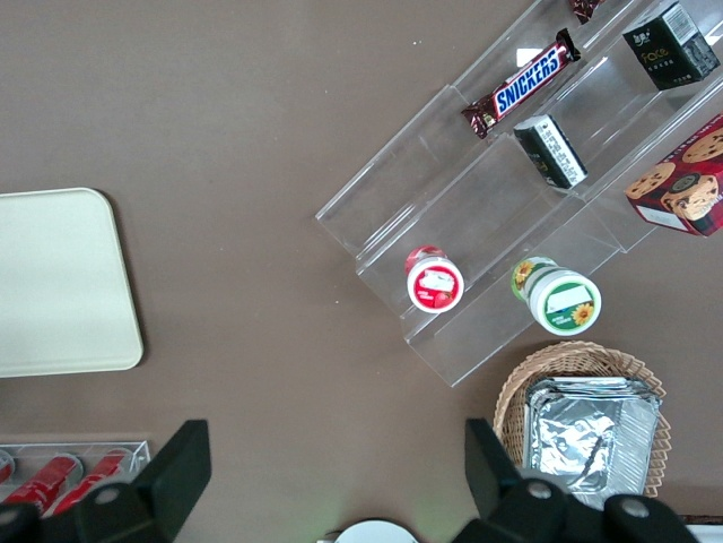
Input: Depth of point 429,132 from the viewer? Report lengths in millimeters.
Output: 547 mm
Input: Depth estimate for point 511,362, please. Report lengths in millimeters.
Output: 628 mm
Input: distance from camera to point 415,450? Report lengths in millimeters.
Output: 660 mm
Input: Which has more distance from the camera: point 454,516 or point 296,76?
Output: Point 454,516
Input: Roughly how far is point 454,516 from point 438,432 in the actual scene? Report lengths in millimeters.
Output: 154 mm
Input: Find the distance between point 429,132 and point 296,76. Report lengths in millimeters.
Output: 173 mm
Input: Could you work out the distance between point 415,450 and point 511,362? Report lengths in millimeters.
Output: 192 mm
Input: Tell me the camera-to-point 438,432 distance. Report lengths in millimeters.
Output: 653 mm
